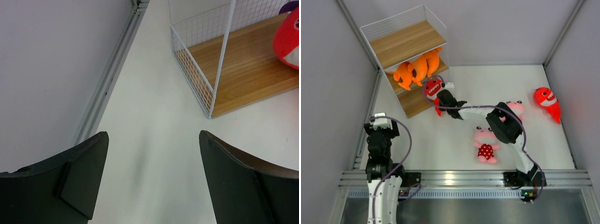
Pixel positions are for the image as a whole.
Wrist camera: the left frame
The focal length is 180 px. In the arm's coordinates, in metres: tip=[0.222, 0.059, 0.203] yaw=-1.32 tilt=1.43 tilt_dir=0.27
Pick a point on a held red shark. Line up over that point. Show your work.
Held red shark: pixel (287, 40)
Spot straight below the gripper: (172, 182)
Error right in the picture ≈ 0.216 m
Error up in the picture ≈ 0.207 m
Picture right, in the arm's axes = (cos(yaw), sin(yaw)) = (cos(-1.32), sin(-1.32)) = (0.248, -0.969)
Picture up, in the arm's axes = (-sin(yaw), cos(yaw)) = (0.969, 0.248)
Move = error right * picture right + error up * picture up = 0.216 * (0.248, -0.969) + 0.207 * (0.969, 0.248) = (0.254, -0.158) m
Goal = tip + move = (0.222, 0.059) + (0.254, -0.158) = (0.476, -0.099) m
Length of the move = sqrt(0.254^2 + (-0.158)^2) = 0.299 m
Lined up before the move (within 0.02 m)? 0.299 >= 0.02, so no
